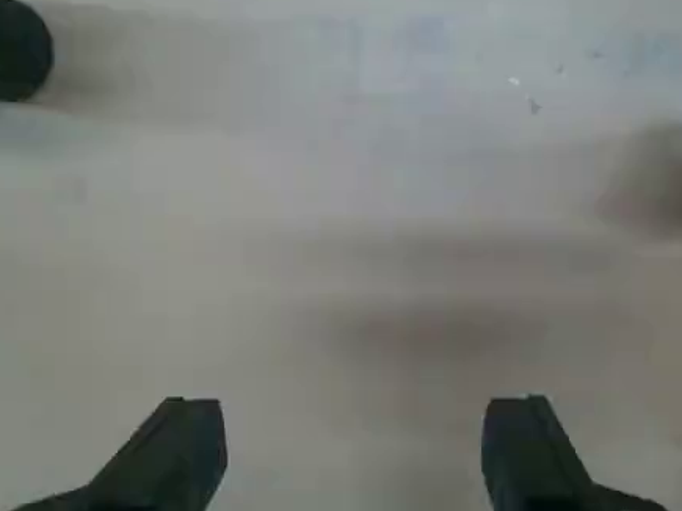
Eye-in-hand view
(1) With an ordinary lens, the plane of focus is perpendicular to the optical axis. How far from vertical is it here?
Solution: about 76 deg
